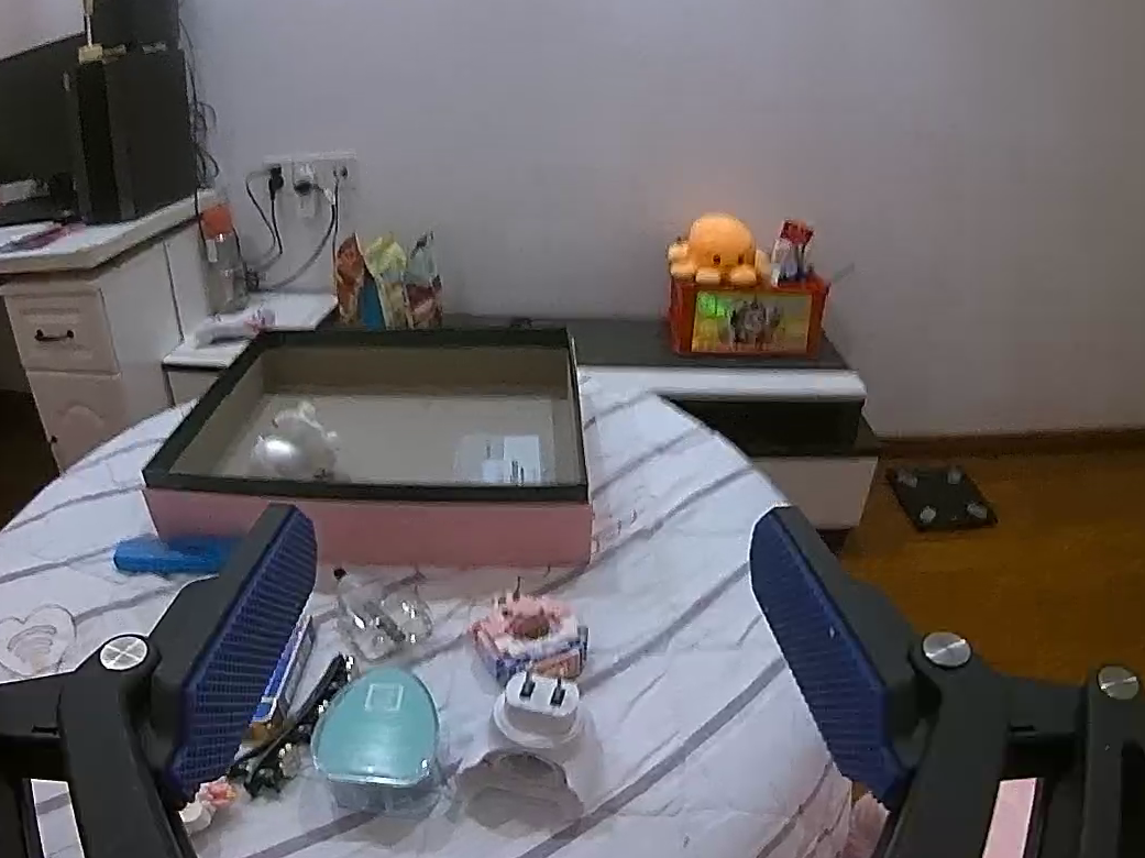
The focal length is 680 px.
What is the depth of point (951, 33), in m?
1.04
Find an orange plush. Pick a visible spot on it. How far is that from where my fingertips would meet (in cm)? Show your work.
Where the fingertips would meet: pixel (534, 527), depth ≈ 12.9 cm
Orange plush: pixel (716, 253), depth ≈ 110.3 cm
Forward = object depth − fingertip depth = 110.3 − 12.9 = 97.4 cm
Right of the fingertips ≈ 31.4 cm
Down from the fingertips ≈ -18.2 cm
Total distance = √(forward² + right² + down²) = √(97.4² + 31.4² + (-18.2)²) = 103.9 cm
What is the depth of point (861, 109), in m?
1.12
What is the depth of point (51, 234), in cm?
98.8
